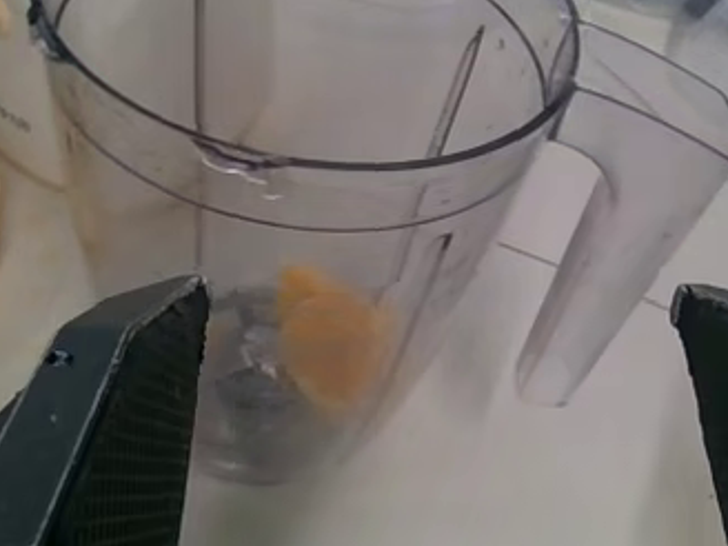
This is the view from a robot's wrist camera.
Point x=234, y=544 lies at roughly 30 centimetres from the camera.
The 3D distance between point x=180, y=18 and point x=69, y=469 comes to 22 centimetres.
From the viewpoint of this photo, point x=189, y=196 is 17 centimetres away.
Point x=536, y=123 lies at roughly 18 centimetres from the camera.
